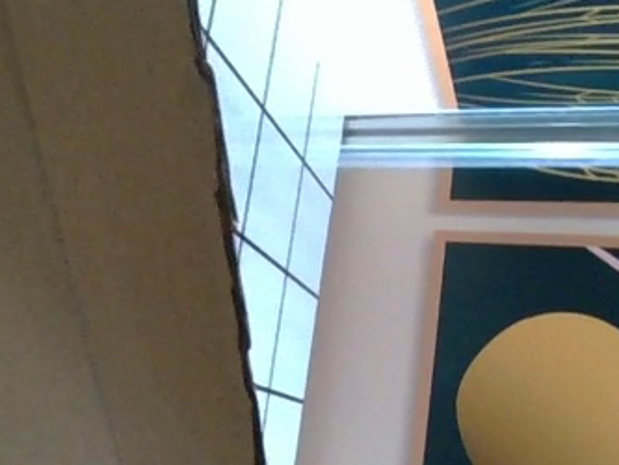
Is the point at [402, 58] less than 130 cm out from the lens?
Yes.
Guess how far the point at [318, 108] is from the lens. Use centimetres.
About 68.4 cm from the camera.
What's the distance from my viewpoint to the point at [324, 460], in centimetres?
Roughly 69.4 cm.
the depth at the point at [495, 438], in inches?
Its depth is about 26.4 in.
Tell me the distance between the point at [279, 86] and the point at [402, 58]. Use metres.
Estimated: 0.130 m.
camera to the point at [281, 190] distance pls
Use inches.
Looks like 23.6 in.
